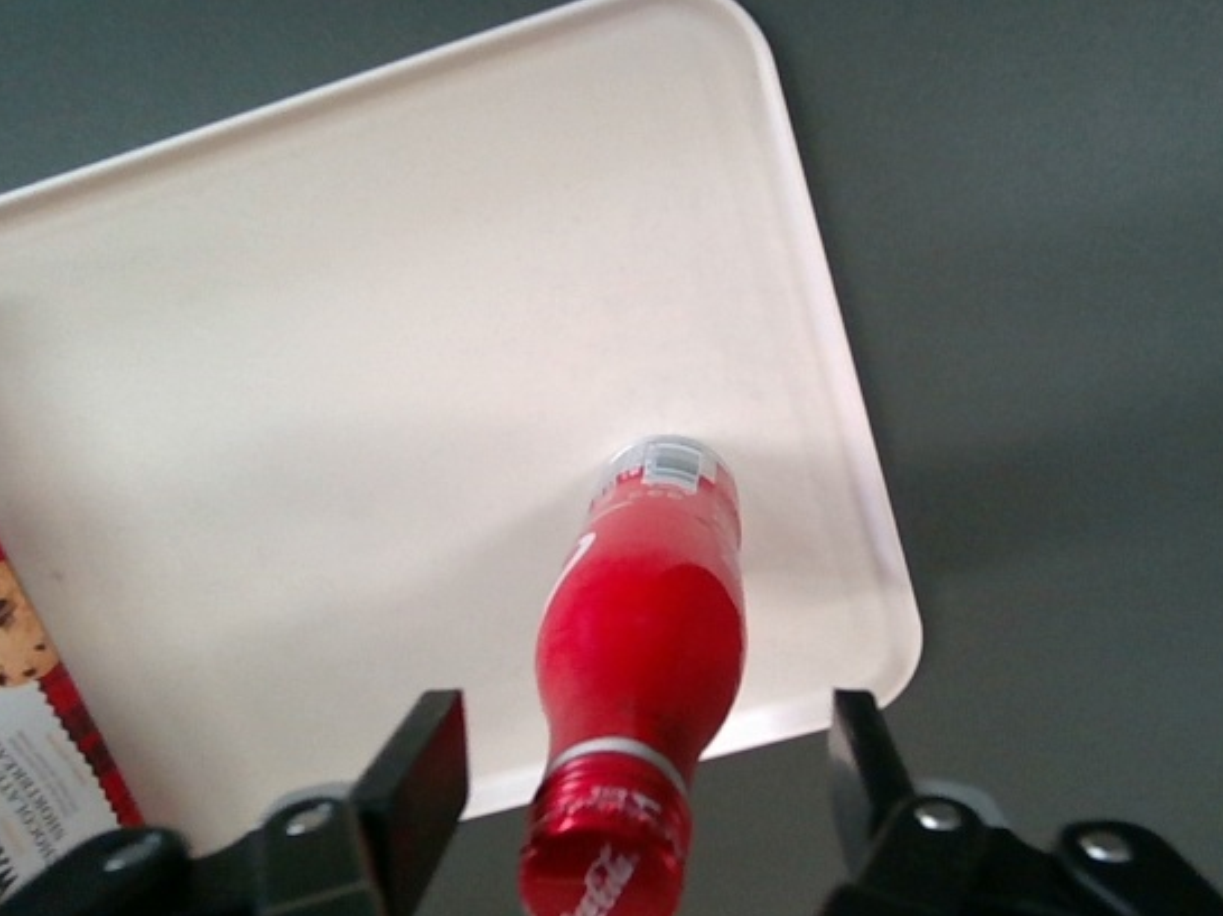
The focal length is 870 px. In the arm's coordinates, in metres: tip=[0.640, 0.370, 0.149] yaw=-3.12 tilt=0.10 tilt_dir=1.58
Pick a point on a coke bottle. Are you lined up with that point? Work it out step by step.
Coke bottle: at (637, 630)
Spot straight below the gripper: (636, 725)
Offset right in the picture: about 0.000 m
Offset up in the picture: about 0.010 m
Picture right, in the arm's axes = (cos(yaw), sin(yaw)) = (cos(-3.12), sin(-3.12)) = (-1.000, -0.022)
Picture up, in the arm's axes = (-sin(yaw), cos(yaw)) = (0.022, -1.000)
Move = offset right * picture right + offset up * picture up = 0.000 * (-1.000, -0.022) + 0.010 * (0.022, -1.000) = (0.000, -0.010) m
New position = tip + move = (0.640, 0.370) + (0.000, -0.010) = (0.640, 0.360) m
Distance to move = sqrt(0.000^2 + (-0.010)^2) = 0.010 m
Lined up (within 0.02 m)? 0.010 < 0.02, so yes
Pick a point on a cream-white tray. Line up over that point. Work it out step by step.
Cream-white tray: at (368, 384)
Spot straight below the gripper: (636, 725)
Offset right in the picture: about -0.101 m
Offset up in the picture: about 0.036 m
Picture right, in the arm's axes = (cos(yaw), sin(yaw)) = (cos(-3.12), sin(-3.12)) = (-1.000, -0.022)
Picture up, in the arm's axes = (-sin(yaw), cos(yaw)) = (0.022, -1.000)
Move = offset right * picture right + offset up * picture up = -0.101 * (-1.000, -0.022) + 0.036 * (0.022, -1.000) = (0.102, -0.034) m
New position = tip + move = (0.640, 0.370) + (0.102, -0.034) = (0.742, 0.336) m
Distance to move = sqrt(0.102^2 + (-0.034)^2) = 0.108 m
Lined up before the move (within 0.02 m)? 0.108 >= 0.02, so no
